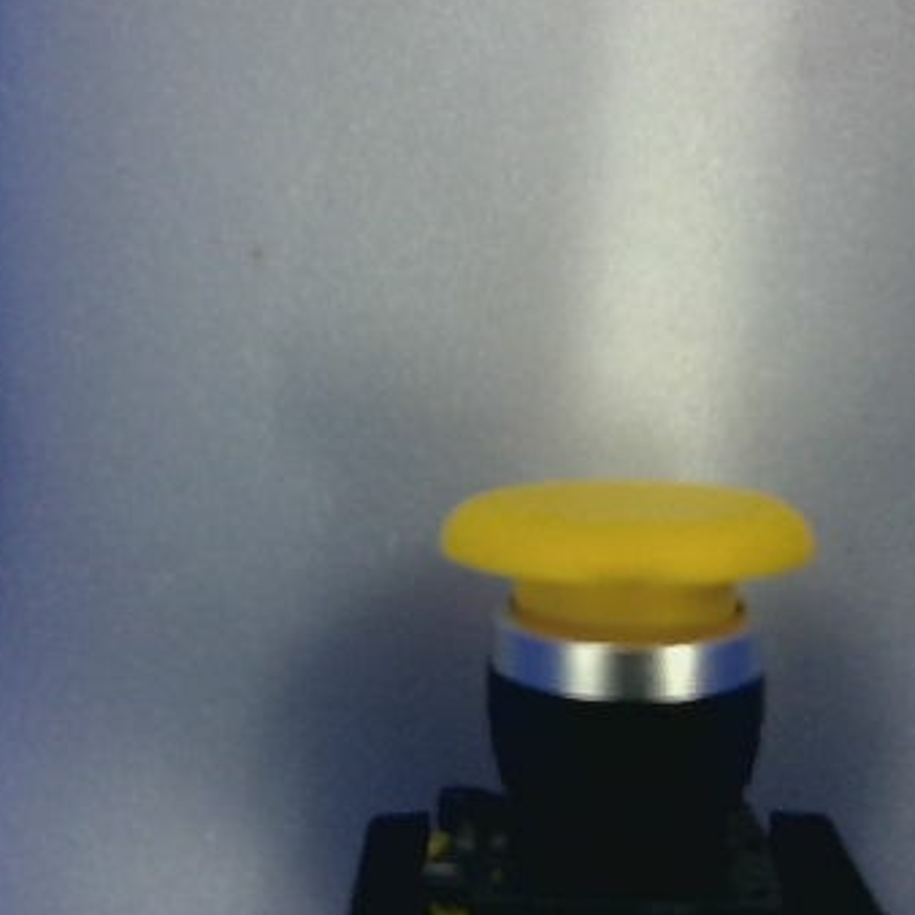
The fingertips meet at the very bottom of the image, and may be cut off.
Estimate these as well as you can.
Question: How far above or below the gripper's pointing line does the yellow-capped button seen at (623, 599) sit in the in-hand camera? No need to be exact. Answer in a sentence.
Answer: The gripper's vertical error to the yellow-capped button seen at (623, 599), expressed in its own frame, is 0.04 m up.

